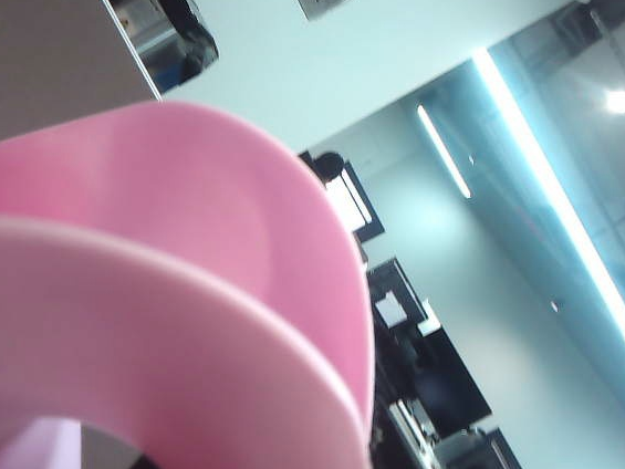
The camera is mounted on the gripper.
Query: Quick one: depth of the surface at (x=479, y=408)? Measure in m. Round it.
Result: About 2.99 m from the camera.
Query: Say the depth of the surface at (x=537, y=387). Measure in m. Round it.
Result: Its depth is about 4.09 m.
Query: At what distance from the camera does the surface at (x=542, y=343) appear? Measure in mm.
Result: Estimated at 4182 mm.
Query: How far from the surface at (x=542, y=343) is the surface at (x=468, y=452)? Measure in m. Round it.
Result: Estimated: 1.49 m.
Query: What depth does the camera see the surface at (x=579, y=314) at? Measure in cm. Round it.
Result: Somewhere near 407 cm.
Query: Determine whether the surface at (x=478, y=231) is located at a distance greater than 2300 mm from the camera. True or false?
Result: true
